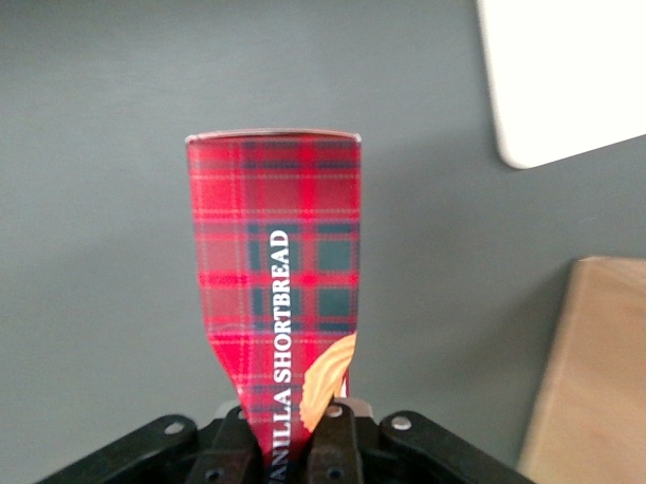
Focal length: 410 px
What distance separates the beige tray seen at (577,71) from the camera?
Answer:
17.7 inches
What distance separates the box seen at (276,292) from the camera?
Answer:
3.9 inches
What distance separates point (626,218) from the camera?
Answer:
19.8 inches
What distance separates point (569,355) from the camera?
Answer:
20.1 inches
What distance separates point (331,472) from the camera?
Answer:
3.3 inches
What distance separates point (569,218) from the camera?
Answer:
19.6 inches
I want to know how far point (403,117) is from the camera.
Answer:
17.7 inches
